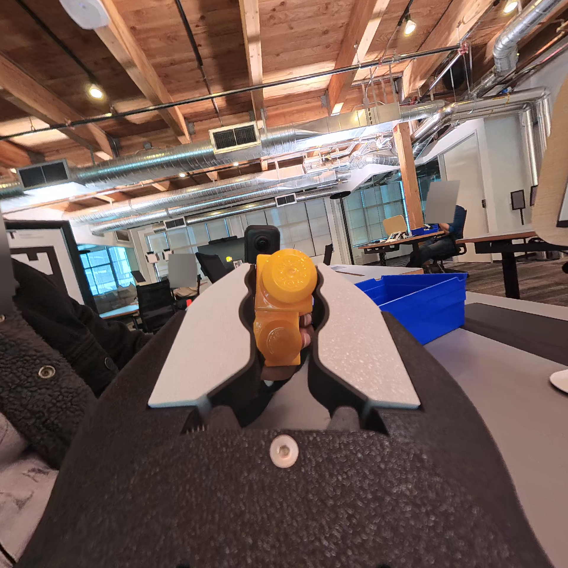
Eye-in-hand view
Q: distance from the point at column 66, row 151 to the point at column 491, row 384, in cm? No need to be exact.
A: ~527 centimetres
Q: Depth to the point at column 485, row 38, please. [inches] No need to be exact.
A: That's 131 inches.
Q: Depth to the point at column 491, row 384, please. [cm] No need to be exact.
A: About 29 centimetres from the camera.
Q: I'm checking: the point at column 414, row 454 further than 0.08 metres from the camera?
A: Nope.
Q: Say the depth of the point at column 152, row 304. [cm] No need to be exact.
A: Close to 327 centimetres.
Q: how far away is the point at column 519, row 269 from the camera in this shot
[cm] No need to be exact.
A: 361 centimetres or so.
